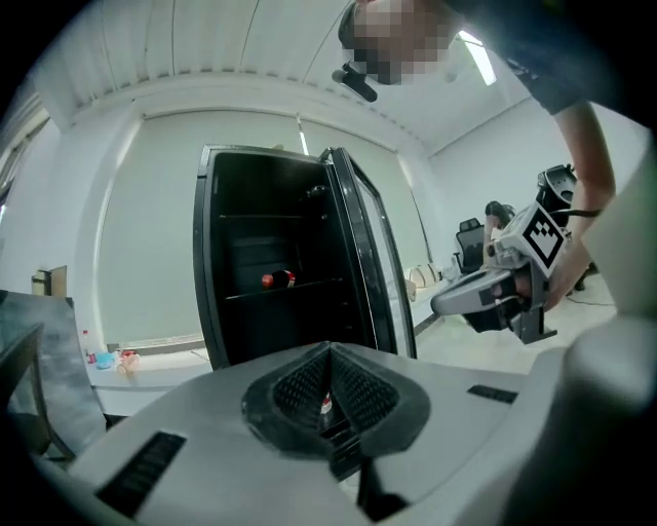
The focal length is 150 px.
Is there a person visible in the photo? Yes, a person is visible on the right side of the photo.
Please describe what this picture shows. A wide-angle view from a gripper shows a white-walled room with a tall black cabinet, while a person at the right handles a device bearing a black-and-white marker.
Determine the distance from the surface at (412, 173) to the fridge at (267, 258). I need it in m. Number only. 2.80
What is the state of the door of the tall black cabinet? The door is open.
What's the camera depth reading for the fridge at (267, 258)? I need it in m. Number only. 0.60
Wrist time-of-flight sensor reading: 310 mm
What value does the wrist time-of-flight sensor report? 310 mm
